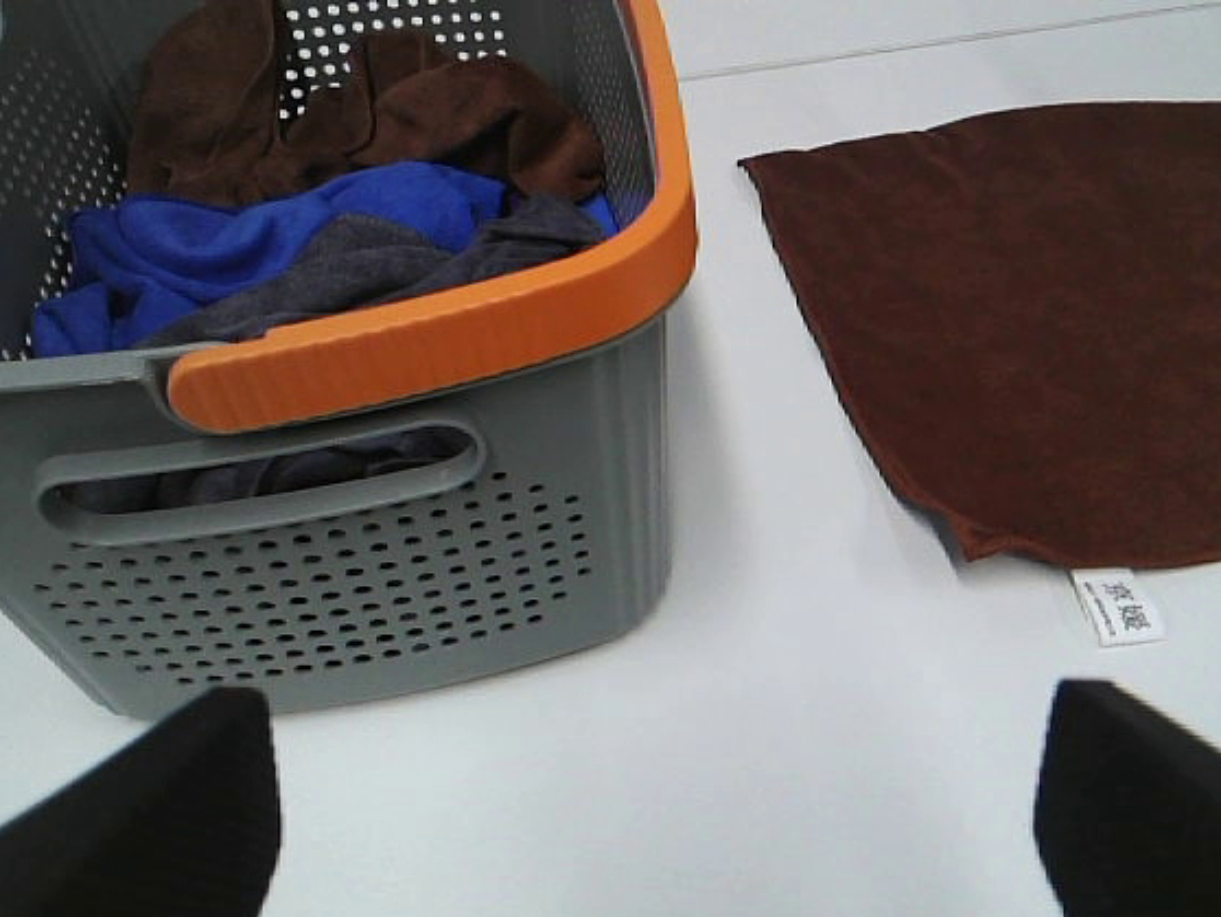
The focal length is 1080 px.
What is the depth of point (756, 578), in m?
0.442
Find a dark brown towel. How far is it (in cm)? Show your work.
Pixel: (410, 103)
Opposite edges: (138, 102), (561, 102)
Size in pixels = 561 − 138 = 423 px
Physical size ≈ 20.4 cm
Depth = focal length × physical size ÷ size in pixels = 1080 × 20.4 ÷ 423 = 52.1 cm
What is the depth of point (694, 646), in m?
0.422
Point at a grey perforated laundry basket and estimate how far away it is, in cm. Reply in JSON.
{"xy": [517, 552], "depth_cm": 35.9}
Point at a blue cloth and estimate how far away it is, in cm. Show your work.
Pixel: (152, 257)
Opposite edges: (72, 288), (467, 173)
Size in pixels = √((467 − 72)² + (288 − 173)²) = 411 px
Physical size ≈ 18.0 cm
Depth = focal length × physical size ÷ size in pixels = 1080 × 18.0 ÷ 411 = 47.3 cm
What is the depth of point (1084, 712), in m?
0.111
